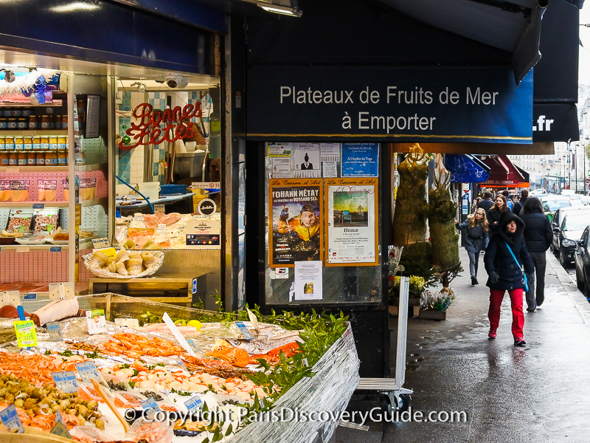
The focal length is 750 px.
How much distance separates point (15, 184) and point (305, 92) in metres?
3.38

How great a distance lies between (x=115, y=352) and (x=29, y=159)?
3851mm

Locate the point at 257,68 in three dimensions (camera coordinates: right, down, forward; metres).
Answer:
(-0.36, -1.44, 7.04)

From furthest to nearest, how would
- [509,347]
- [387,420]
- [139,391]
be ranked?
[509,347]
[387,420]
[139,391]

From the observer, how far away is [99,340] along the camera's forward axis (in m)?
5.07

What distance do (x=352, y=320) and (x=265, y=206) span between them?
1.41 meters

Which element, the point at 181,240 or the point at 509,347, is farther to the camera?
the point at 509,347

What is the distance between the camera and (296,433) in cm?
360

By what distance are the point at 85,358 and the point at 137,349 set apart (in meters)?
0.45

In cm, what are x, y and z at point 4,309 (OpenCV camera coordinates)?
(-201, 61, 516)

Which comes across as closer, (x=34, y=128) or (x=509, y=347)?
(x=34, y=128)

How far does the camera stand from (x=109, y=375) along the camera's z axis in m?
4.21

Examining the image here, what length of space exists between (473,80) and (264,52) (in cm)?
197

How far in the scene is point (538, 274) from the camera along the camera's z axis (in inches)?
521

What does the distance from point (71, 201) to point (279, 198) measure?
2152 millimetres

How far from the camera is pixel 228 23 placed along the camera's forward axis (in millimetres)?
6785

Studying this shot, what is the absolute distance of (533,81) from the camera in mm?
7387

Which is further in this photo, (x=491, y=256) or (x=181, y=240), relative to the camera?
(x=491, y=256)

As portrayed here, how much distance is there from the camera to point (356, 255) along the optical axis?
7.30 m

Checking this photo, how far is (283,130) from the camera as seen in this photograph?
700 cm

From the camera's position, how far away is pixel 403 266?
11047 millimetres

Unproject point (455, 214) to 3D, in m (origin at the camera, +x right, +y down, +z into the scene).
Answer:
(2.53, -0.11, 11.78)

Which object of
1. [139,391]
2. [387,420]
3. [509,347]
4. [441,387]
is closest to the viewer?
[139,391]
